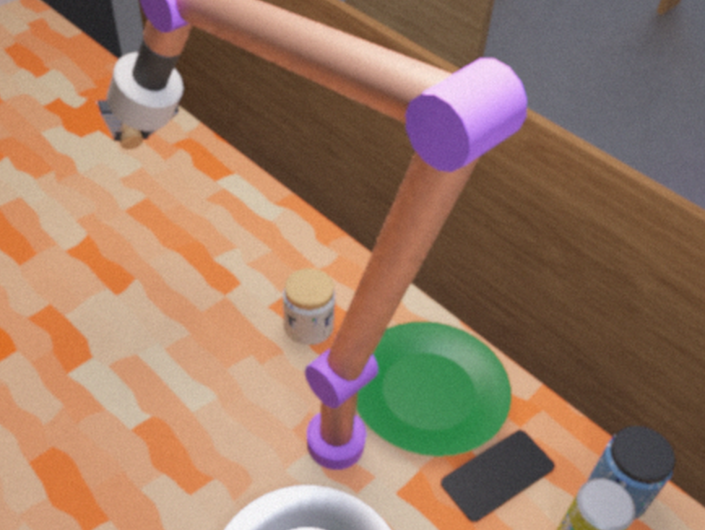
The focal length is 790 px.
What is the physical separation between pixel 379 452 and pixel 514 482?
0.18m

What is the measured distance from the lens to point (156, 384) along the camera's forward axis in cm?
112.5

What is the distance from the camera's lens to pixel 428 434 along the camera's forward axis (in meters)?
1.08

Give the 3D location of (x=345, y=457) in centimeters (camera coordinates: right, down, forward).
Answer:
(-1.0, 25.1, 102.6)

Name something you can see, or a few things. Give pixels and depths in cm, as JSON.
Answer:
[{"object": "jar", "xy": [309, 306], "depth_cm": 112.1}, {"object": "plate", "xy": [436, 390], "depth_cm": 113.9}, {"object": "phone", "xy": [497, 475], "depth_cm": 104.7}]

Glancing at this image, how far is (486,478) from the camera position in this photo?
3.421ft

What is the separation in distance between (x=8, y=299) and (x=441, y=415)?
68.2 cm

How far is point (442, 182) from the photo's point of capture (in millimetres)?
617

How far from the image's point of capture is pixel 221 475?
40.66 inches

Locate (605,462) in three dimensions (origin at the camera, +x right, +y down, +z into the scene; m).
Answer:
(0.313, 0.245, 0.982)

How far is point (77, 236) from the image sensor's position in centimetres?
131.6

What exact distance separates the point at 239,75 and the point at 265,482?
1140 mm

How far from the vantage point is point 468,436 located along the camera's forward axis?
1.08m

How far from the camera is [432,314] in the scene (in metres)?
1.24
